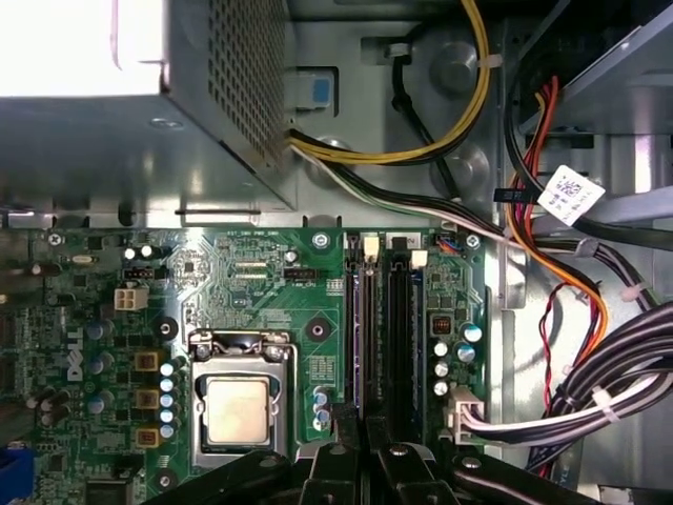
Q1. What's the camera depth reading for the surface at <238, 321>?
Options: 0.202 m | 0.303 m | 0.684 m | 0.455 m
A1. 0.202 m

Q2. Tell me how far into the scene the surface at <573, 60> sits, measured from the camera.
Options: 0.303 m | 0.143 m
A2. 0.143 m

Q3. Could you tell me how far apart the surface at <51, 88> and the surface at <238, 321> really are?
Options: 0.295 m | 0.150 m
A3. 0.150 m

